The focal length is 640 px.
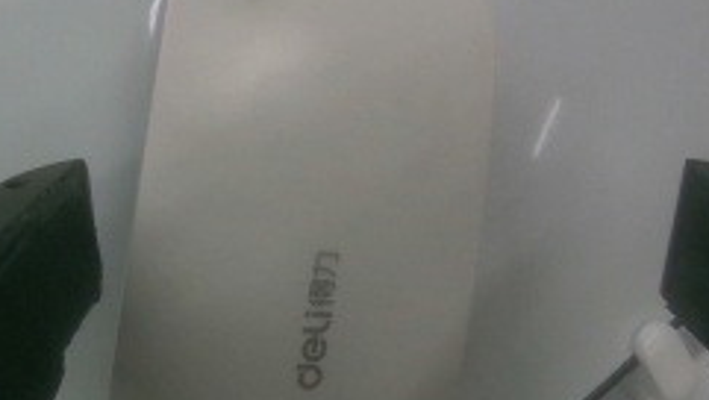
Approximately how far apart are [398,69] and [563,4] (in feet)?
0.186

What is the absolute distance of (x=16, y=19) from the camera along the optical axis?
10.9 cm

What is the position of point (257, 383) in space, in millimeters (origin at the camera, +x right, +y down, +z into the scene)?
(-17, 32, 115)

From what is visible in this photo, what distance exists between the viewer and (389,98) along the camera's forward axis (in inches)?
4.76

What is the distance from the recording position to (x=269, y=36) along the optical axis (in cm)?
11.4

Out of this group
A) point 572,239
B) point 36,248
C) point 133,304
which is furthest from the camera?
point 572,239

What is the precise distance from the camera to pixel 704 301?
0.089m

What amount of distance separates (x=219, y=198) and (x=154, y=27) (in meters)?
0.036

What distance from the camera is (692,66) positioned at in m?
0.171

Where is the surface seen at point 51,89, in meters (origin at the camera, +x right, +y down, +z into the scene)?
(-0.056, -0.020, 0.112)

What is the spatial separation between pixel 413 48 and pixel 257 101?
33mm

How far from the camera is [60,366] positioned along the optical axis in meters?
0.081

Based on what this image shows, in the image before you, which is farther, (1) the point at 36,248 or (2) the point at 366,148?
(2) the point at 366,148

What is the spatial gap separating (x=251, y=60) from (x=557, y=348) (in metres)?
0.108

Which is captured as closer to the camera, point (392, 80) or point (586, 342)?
point (392, 80)

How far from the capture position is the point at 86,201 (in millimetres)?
88

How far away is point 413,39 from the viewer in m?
0.123

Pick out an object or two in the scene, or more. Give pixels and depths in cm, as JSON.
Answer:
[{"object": "eraser", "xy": [319, 222], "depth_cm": 11.7}]
